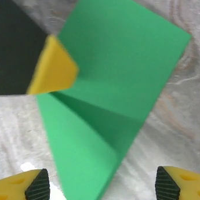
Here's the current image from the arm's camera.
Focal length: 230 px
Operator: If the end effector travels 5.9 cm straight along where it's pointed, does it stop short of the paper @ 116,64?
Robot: Yes
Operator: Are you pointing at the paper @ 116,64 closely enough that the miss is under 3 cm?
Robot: Yes
